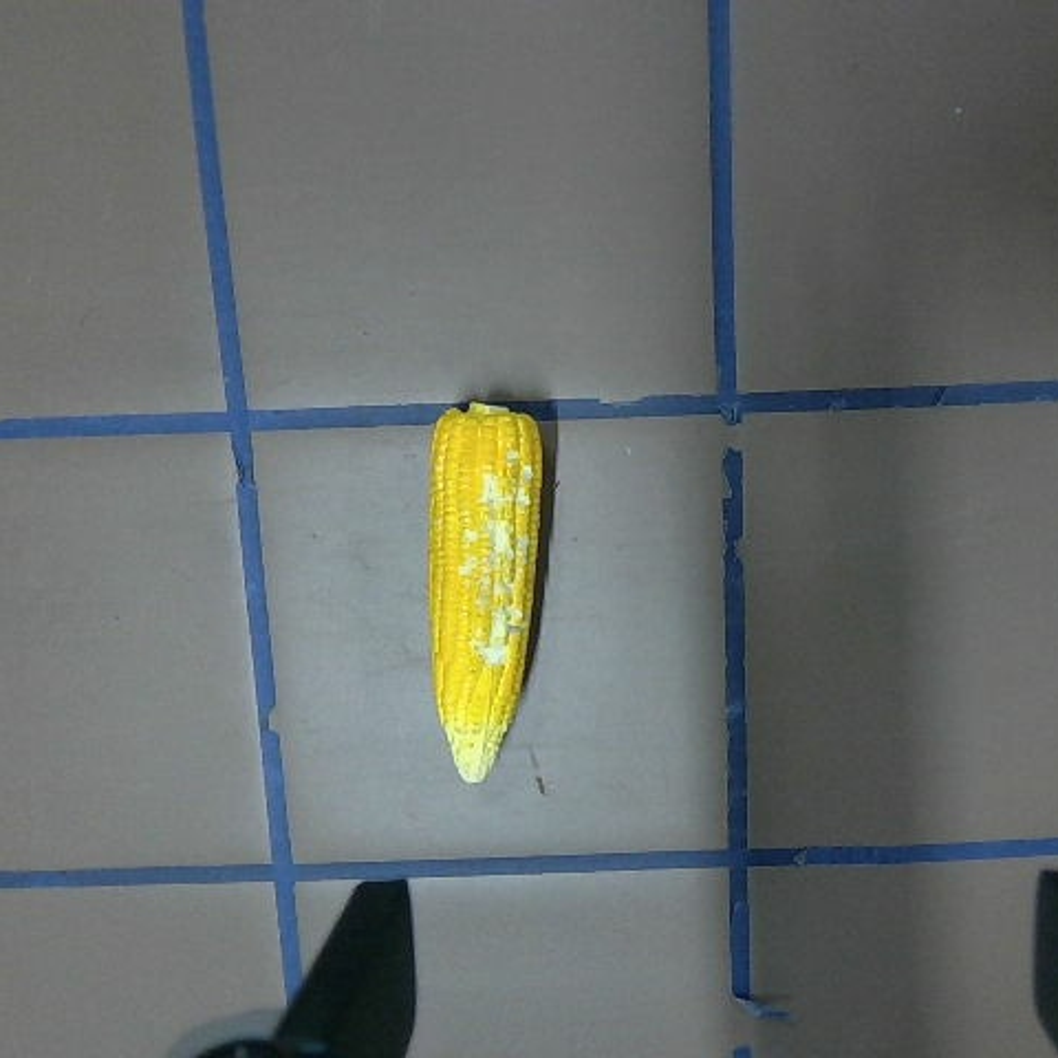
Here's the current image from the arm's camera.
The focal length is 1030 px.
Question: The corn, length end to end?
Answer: approximately 17.9 cm

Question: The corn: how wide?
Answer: approximately 4.6 cm

